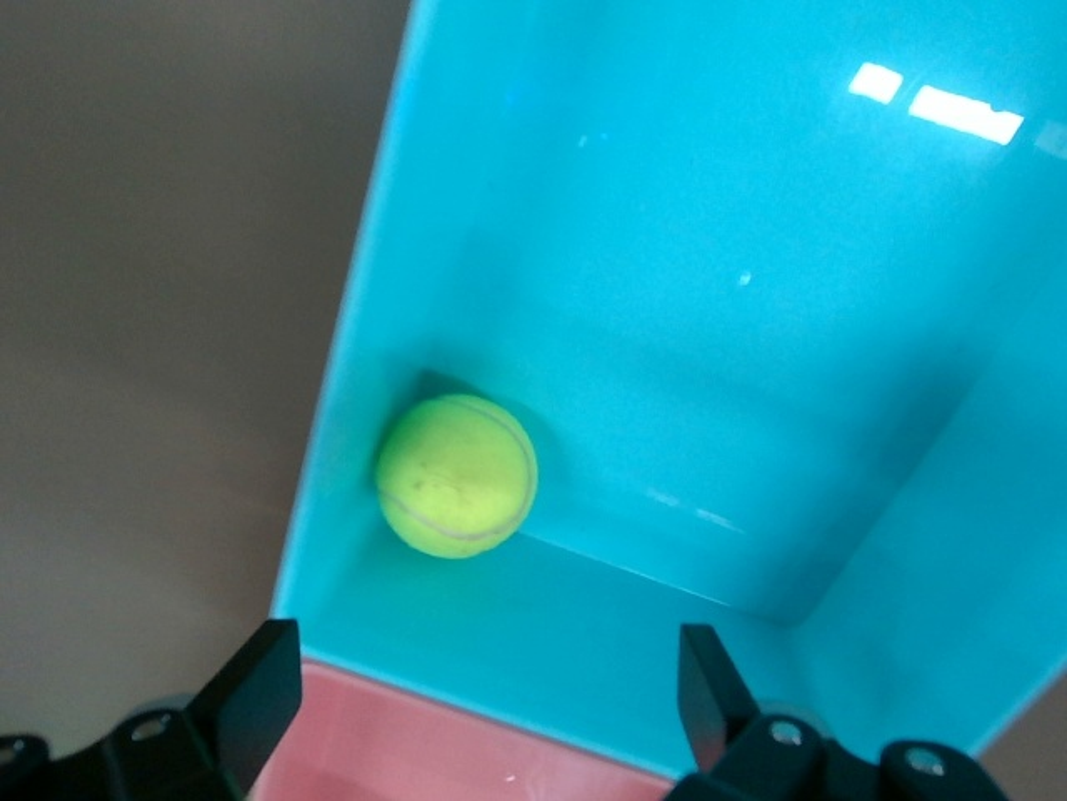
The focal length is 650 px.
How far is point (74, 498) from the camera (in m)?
0.314
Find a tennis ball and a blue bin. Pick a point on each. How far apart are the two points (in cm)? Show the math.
Tennis ball: at (454, 476), depth ~ 22.4 cm
Blue bin: at (934, 100), depth ~ 21.4 cm
Offset in the image plane ~ 20.6 cm
Depth offset = 22.4 - 21.4 = 1.0 cm
Straight-line distance = sqrt(offset in the image plane**2 + depth offset**2) = sqrt(20.6**2 + 1.0**2) = 20.6 cm
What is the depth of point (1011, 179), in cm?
22.2
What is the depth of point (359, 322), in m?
0.170
